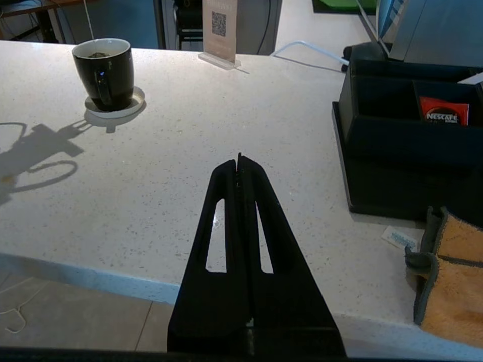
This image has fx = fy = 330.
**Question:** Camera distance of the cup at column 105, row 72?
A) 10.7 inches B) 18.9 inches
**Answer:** B)

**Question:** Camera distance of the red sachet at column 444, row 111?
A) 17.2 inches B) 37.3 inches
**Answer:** A)

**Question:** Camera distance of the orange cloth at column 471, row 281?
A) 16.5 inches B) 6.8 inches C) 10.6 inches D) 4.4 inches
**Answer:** C)

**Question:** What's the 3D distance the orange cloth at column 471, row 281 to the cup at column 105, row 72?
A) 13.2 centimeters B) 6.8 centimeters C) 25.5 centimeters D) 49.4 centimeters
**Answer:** D)

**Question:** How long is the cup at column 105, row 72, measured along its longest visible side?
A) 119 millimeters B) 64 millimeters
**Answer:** A)

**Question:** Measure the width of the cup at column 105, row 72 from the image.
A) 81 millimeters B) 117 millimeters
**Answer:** A)

